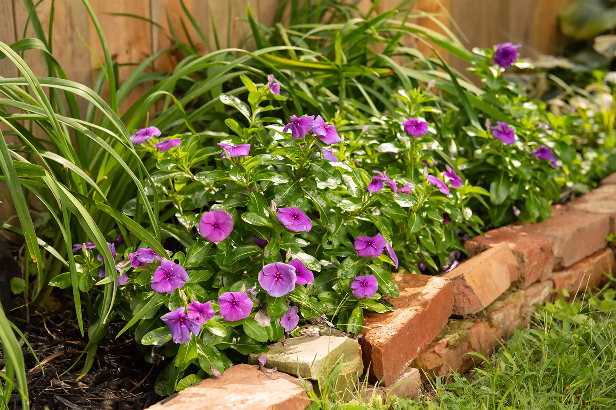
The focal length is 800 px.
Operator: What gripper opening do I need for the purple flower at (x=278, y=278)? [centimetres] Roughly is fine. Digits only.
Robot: 4
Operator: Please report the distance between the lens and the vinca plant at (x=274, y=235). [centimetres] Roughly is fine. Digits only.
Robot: 87
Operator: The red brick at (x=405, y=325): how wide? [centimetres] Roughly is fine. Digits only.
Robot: 8
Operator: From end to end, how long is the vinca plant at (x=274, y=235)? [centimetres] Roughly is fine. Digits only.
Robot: 43
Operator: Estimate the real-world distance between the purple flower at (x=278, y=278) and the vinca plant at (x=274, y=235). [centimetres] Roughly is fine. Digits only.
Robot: 7
